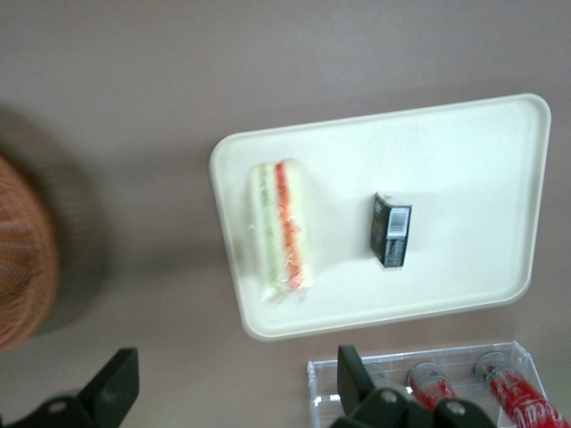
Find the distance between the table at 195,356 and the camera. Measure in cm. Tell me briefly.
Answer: Maybe 46.5 cm.
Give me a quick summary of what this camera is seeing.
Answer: A white tray holding a wrapped sandwich and a small dark box, with red cans in a clear bin, part of a woven basket and black gripper fingers around the edges.
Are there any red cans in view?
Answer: Yes, there are red cans in the clear bin.
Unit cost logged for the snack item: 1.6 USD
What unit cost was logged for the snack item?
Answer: The logged unit cost is 1.6 USD.
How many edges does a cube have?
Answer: 12 edges
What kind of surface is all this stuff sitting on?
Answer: It's on a plain, smooth grey surface.
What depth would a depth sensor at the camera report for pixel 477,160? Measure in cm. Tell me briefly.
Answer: Roughly 40.0 cm.
